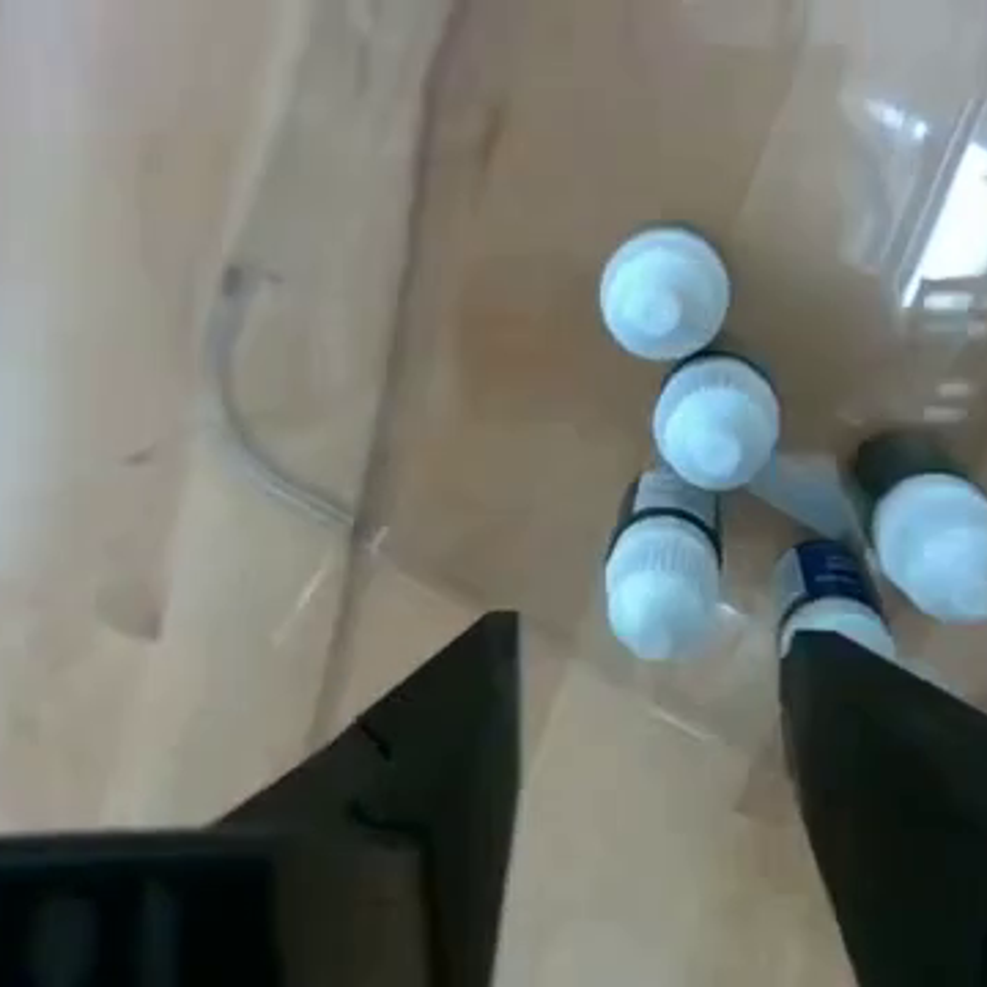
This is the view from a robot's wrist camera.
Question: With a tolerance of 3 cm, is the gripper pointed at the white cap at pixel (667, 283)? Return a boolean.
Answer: False

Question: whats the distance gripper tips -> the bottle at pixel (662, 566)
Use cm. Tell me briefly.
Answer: approx 2.5 cm

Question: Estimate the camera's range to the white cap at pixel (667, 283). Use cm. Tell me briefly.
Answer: 11.9 cm, roughly.

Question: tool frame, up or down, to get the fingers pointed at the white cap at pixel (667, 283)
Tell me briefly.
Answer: It's up.

